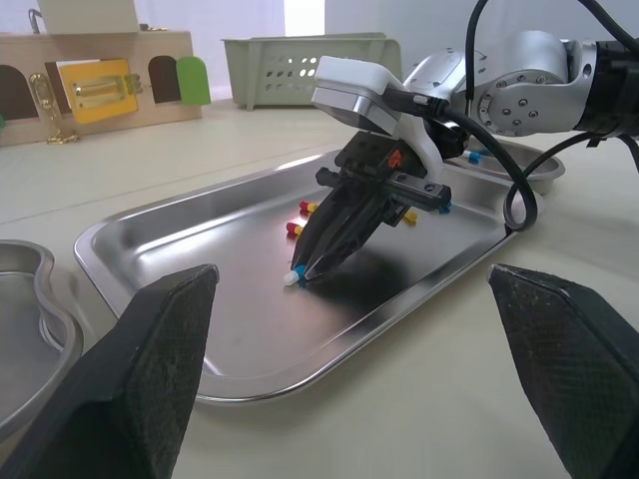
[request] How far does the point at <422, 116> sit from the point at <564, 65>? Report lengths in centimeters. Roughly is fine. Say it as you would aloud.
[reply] Thirteen centimetres.
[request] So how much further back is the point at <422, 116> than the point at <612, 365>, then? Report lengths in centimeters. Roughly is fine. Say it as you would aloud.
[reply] Fourteen centimetres.
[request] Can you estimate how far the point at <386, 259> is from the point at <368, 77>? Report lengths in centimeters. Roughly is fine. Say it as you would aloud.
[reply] Thirteen centimetres.
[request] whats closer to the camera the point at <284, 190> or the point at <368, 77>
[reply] The point at <368, 77>.
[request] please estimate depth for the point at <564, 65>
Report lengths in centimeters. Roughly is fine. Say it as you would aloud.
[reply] Twenty-six centimetres.
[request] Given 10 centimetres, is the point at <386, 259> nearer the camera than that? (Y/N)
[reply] N.
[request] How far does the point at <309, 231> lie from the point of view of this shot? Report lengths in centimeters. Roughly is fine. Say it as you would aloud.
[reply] Twenty-five centimetres.
